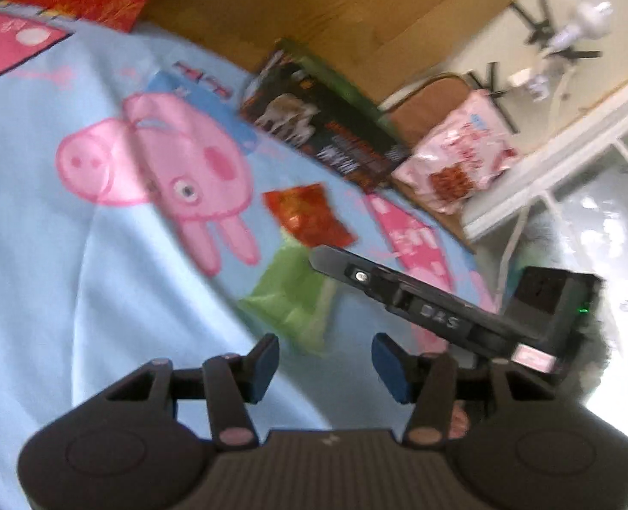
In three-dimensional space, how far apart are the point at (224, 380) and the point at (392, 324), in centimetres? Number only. 22.7
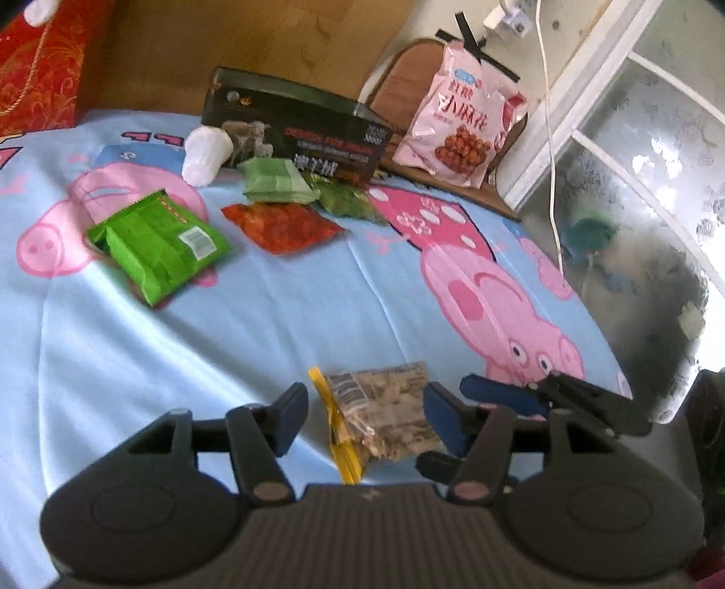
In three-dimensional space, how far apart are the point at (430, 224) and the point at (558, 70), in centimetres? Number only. 57.1
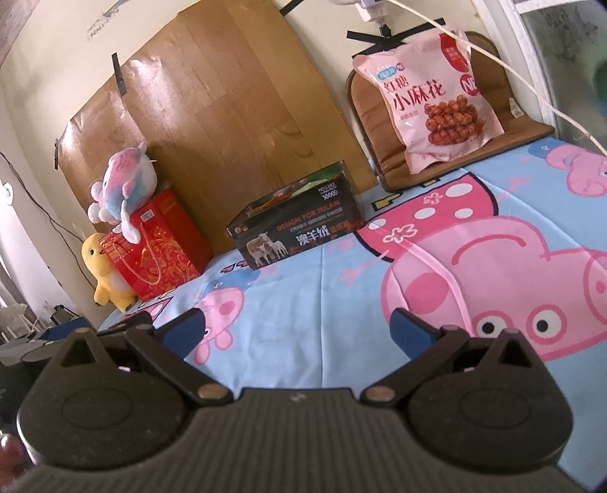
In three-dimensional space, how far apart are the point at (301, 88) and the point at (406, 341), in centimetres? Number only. 50.0
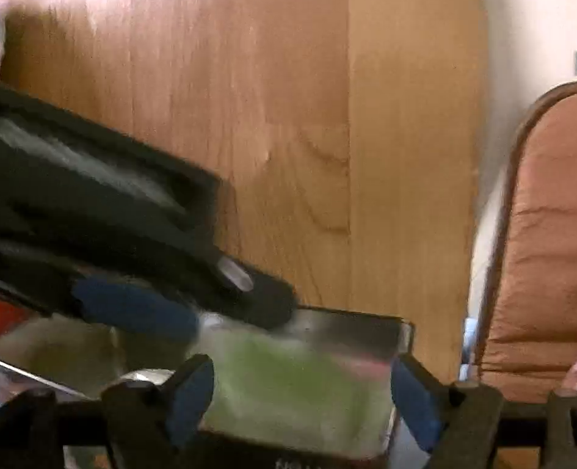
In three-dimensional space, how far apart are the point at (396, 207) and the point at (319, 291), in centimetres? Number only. 9.3
